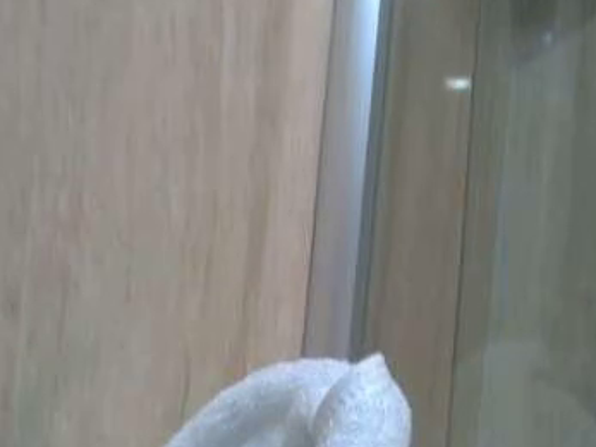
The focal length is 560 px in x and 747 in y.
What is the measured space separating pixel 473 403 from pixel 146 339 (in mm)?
299

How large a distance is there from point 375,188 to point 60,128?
0.248 metres

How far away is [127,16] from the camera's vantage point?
0.900ft

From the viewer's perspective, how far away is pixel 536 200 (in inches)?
19.14

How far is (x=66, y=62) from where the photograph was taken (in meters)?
0.247

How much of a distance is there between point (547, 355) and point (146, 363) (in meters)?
0.356

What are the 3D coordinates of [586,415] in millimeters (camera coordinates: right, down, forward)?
(261, 129, 479)

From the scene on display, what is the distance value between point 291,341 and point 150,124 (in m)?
0.180

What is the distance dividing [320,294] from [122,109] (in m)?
0.204

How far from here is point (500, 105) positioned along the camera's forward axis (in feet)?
1.580

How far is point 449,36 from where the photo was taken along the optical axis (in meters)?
0.463

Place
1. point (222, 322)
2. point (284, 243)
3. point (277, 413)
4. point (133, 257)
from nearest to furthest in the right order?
point (277, 413), point (133, 257), point (222, 322), point (284, 243)

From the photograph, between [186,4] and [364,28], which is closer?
[186,4]

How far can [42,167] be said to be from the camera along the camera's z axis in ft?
0.784

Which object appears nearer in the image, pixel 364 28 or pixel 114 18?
pixel 114 18

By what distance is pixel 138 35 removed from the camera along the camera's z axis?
0.281m

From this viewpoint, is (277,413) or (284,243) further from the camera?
(284,243)

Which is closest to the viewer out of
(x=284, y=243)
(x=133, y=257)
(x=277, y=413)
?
(x=277, y=413)

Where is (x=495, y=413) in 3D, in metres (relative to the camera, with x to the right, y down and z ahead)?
(0.175, 0.125, 0.474)

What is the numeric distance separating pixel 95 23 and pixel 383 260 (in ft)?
0.810

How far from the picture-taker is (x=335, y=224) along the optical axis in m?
0.435

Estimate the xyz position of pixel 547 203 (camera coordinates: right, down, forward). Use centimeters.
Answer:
(22.3, -1.3, 48.8)

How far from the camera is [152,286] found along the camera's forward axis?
296 mm
